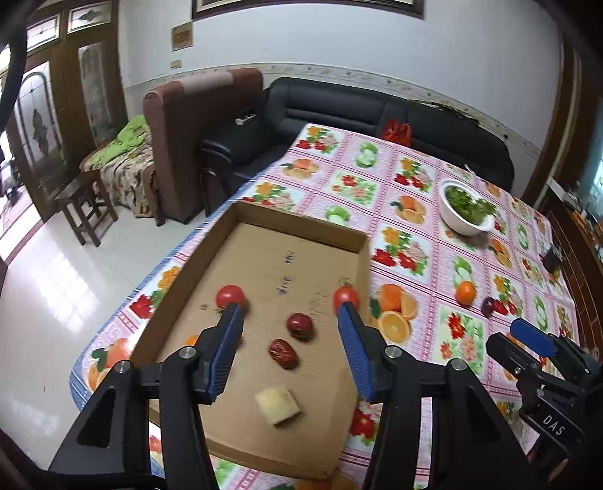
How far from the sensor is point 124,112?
6.883ft

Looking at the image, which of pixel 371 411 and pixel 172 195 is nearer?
pixel 371 411

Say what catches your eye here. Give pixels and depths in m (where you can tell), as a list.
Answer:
- shallow cardboard tray [302,222]: 0.327 m
- pale cube [278,405]: 0.164 m
- black sofa [377,109]: 1.191 m
- dark plum [489,305]
- wooden stool [87,200]
- table [415,211]: 0.415 m

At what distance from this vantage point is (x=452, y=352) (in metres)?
0.22

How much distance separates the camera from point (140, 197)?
1.40m

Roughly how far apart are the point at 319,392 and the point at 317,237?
0.689 ft

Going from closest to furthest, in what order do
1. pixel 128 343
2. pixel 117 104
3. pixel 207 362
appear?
1. pixel 207 362
2. pixel 128 343
3. pixel 117 104

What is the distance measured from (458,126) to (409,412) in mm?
1664

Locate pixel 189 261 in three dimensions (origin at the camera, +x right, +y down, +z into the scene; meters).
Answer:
(-0.119, 0.017, 0.258)

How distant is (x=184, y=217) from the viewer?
1.43m

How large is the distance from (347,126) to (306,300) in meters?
1.37

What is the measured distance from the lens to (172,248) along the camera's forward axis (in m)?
1.35

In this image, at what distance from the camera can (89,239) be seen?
4.398ft

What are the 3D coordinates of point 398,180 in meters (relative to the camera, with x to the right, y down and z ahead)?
(0.243, -0.151, 0.467)

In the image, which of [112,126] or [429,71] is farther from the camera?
[112,126]

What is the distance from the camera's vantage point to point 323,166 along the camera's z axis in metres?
0.49

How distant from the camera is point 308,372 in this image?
210 millimetres

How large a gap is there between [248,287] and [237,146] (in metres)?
1.15
